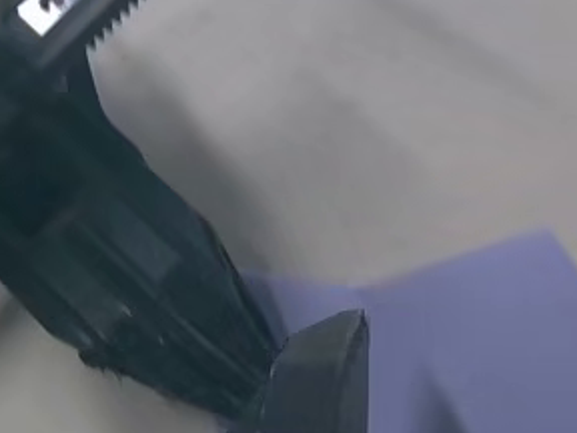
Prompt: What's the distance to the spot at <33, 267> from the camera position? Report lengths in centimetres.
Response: 14.6 cm.

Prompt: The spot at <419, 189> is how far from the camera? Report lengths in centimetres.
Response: 17.8 cm.

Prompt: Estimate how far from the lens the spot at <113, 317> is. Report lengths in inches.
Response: 5.5 in.

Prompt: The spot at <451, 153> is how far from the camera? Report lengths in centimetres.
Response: 18.2 cm.

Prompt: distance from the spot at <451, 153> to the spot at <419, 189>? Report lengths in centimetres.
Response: 1.3 cm.

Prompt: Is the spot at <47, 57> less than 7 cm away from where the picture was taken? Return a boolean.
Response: False

